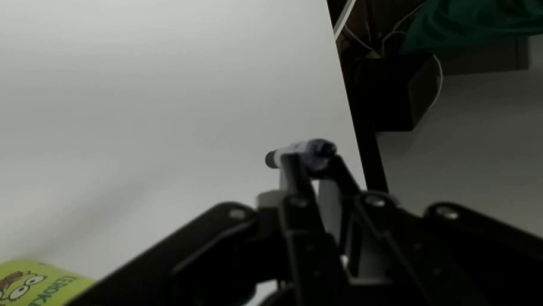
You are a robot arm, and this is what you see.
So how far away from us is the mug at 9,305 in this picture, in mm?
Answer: 232 mm
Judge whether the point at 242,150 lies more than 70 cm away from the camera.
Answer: no
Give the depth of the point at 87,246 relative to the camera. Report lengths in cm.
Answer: 33.0 cm
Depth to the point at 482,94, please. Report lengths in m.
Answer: 2.295 m
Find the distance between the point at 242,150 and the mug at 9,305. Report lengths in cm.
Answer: 29.6 cm
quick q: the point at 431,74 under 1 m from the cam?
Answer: no
